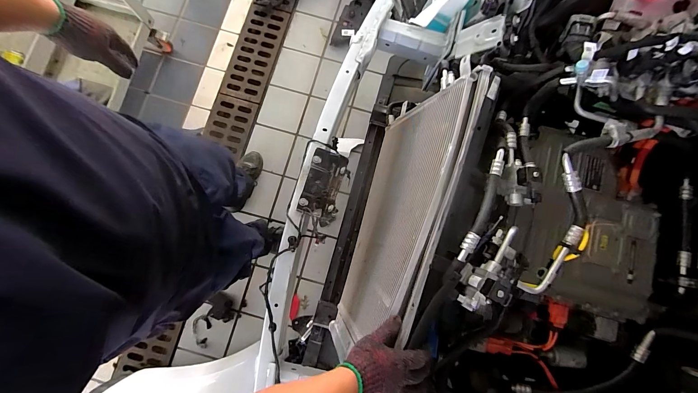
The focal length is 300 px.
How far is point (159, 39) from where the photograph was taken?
1.317 metres

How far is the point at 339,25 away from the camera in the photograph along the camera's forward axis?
1.421 meters

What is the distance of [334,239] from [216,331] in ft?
2.069

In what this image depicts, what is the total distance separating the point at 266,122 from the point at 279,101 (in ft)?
0.388

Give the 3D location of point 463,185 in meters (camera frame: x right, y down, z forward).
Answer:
(0.225, -0.021, 0.594)

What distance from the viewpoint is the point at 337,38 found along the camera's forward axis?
1429mm

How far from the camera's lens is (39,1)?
0.422 metres

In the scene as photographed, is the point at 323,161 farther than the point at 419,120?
No

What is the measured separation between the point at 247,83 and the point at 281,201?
22.76 inches

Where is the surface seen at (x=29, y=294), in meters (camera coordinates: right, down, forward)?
(-0.202, 0.062, 0.190)

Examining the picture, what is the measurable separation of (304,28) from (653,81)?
1.322m

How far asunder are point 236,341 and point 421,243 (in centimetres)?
103.0

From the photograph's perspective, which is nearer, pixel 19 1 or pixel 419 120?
pixel 19 1

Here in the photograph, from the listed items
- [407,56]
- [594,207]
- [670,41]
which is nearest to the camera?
[670,41]

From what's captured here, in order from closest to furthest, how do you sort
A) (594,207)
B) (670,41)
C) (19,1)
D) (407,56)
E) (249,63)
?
1. (19,1)
2. (670,41)
3. (594,207)
4. (407,56)
5. (249,63)

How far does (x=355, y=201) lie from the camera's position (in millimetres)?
1032

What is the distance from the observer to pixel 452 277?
0.522 m

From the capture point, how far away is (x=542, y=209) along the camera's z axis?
26.39 inches

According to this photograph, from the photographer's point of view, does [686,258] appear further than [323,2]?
No

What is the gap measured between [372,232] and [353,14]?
112.8 centimetres

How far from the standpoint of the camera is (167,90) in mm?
1389

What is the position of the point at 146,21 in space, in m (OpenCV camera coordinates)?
(-0.854, -0.742, 1.271)

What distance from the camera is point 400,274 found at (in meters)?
0.613
